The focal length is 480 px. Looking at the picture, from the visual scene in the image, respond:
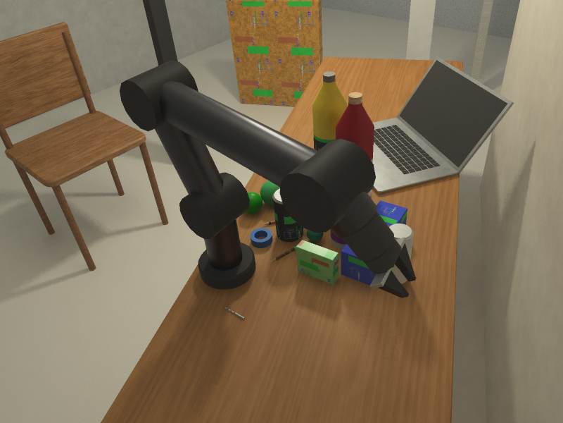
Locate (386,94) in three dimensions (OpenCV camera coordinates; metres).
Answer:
(0.386, -0.430, 1.752)

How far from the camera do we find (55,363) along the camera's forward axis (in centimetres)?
165.6

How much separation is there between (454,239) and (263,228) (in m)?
0.45

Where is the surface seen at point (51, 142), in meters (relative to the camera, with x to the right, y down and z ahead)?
(-0.946, -0.285, 1.967)

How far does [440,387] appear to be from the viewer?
2.710 feet

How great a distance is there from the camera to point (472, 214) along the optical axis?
6.904 ft

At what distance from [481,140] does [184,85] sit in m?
0.82

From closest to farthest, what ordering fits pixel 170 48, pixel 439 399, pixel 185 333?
pixel 439 399
pixel 185 333
pixel 170 48

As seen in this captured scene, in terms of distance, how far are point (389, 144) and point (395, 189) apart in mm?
229

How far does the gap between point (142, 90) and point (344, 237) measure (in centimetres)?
43.3

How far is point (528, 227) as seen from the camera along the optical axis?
1.16 m

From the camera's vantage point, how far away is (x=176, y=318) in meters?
0.99

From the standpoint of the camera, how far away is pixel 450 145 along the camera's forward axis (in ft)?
4.44

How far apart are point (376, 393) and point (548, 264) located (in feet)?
1.43

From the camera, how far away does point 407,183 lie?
1283 millimetres

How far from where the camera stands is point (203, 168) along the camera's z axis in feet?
3.01

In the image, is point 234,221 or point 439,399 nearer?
point 439,399

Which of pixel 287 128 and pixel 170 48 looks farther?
pixel 170 48

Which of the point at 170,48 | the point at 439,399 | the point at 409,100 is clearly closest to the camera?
the point at 439,399

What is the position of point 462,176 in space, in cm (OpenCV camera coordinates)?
(88.2, -17.0, 233.5)

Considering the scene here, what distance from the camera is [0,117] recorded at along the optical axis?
6.194 ft

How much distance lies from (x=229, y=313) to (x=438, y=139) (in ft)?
2.67

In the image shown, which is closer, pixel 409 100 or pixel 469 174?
pixel 409 100
